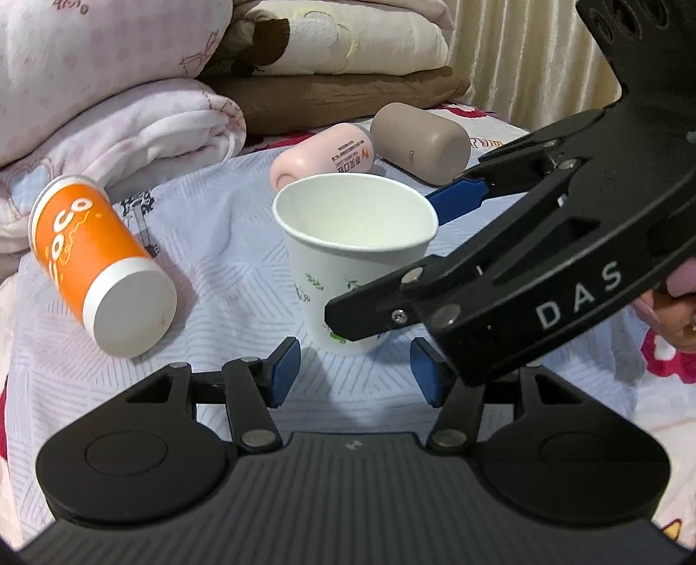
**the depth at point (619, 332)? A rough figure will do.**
19 cm.

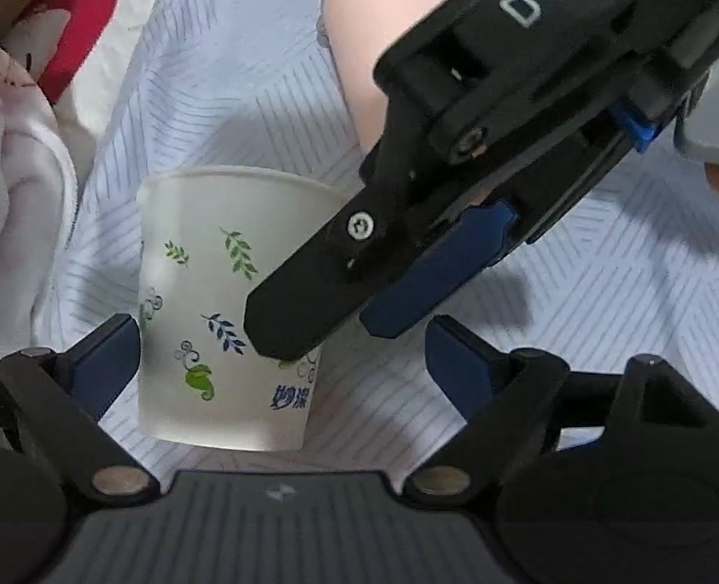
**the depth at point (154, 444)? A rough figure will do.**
19 cm.

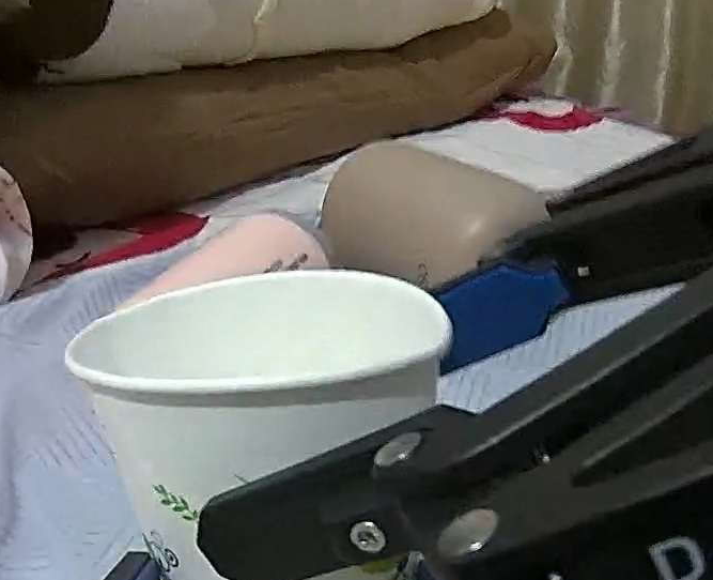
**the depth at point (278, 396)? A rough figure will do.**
12 cm.

